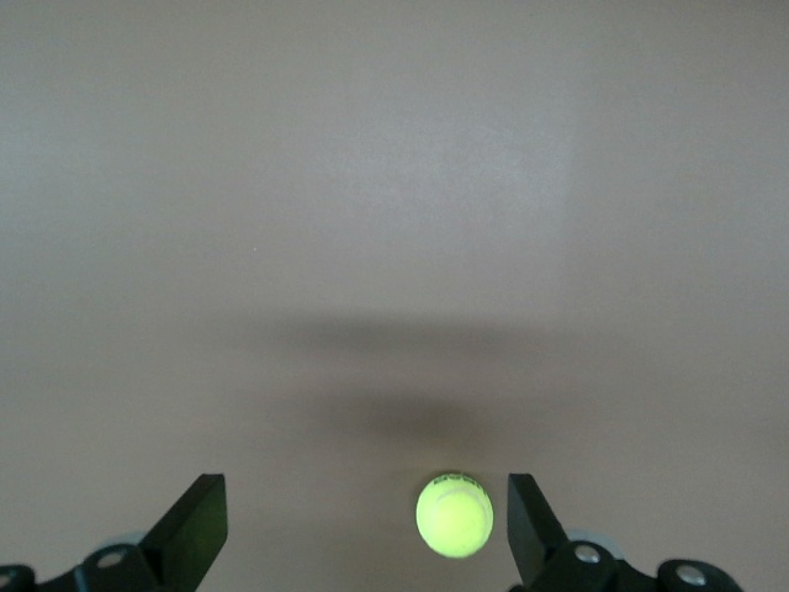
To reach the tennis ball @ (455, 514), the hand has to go right.
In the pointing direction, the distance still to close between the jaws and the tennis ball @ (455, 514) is 22 cm.
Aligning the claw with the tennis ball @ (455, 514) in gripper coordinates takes 6 cm right and 13 cm down.
